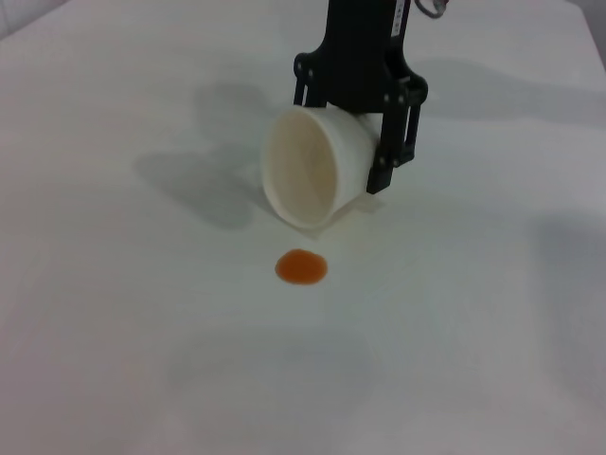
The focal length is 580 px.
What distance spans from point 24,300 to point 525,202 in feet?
1.11

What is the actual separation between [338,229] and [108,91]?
0.25 meters

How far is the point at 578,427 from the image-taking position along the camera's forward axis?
284 millimetres

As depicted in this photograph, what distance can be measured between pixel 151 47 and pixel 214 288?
0.33m

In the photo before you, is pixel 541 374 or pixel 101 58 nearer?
pixel 541 374

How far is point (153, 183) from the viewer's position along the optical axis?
0.40 metres

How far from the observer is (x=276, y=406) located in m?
0.28

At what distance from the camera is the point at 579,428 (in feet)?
0.93

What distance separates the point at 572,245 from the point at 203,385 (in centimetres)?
26.3

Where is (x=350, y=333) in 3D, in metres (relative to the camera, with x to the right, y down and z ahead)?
(0.030, 0.057, 0.316)

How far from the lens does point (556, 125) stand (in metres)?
0.52

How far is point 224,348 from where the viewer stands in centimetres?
30.1

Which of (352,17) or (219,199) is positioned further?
(219,199)

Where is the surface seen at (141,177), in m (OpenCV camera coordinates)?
(-0.109, -0.037, 0.408)

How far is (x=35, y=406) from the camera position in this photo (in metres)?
0.27

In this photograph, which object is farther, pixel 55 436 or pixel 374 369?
pixel 374 369

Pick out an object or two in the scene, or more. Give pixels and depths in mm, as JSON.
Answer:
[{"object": "stain", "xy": [302, 267], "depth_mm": 353}]

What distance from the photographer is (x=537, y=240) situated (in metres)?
0.39
